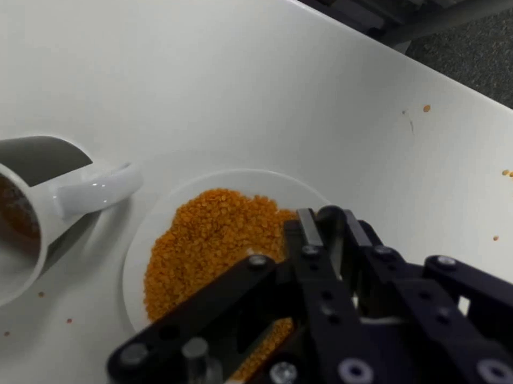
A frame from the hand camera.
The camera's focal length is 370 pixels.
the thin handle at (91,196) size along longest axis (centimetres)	6
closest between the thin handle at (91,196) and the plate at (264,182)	thin handle
